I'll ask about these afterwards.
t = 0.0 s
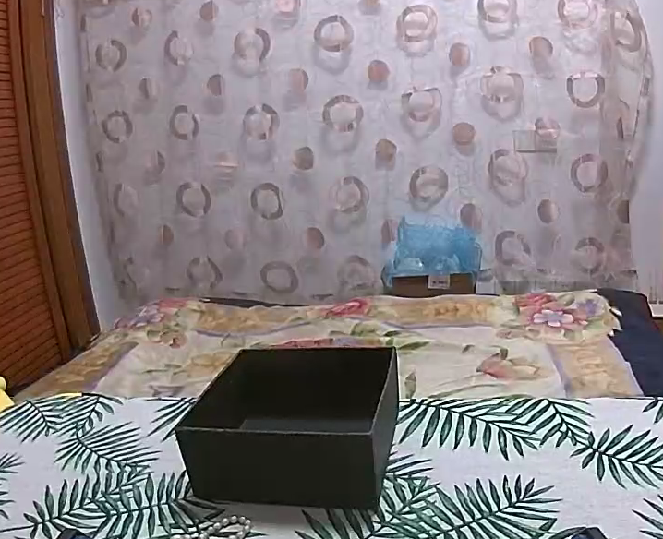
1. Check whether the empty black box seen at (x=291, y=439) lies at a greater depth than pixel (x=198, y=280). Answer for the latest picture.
Nope.
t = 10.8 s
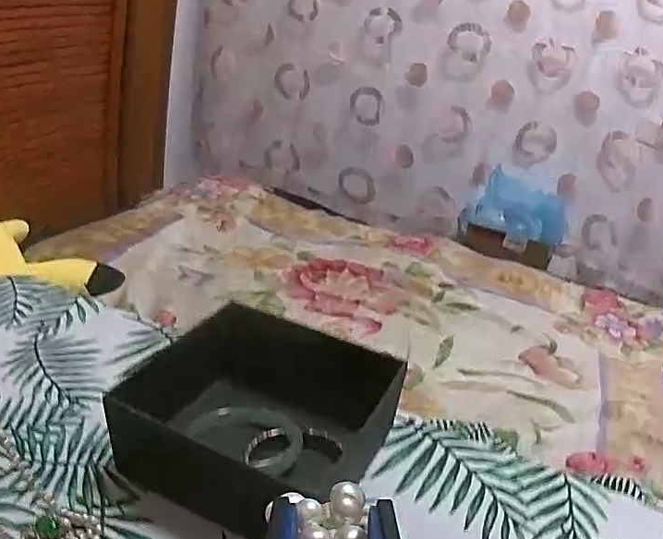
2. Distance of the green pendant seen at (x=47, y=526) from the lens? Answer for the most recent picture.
I'd estimate 0.25 metres.
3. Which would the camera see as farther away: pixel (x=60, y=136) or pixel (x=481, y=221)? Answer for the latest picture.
Pixel (x=481, y=221) is deeper.
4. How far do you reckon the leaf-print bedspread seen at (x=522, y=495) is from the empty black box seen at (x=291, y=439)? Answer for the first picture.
0.15 metres or so.
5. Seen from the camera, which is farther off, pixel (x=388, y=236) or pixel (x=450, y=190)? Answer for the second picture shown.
Pixel (x=450, y=190) is the more distant one.
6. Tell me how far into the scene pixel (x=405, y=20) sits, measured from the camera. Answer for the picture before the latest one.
I'd say 2.06 metres.
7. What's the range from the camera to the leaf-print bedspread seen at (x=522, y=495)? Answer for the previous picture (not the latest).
About 0.33 metres.
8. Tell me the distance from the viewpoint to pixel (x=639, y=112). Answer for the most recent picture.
Its depth is about 1.77 metres.
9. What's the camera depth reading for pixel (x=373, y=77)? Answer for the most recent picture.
Looks like 2.09 metres.
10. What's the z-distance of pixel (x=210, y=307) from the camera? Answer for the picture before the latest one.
It's about 1.65 metres away.
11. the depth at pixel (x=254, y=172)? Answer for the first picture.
About 2.28 metres from the camera.
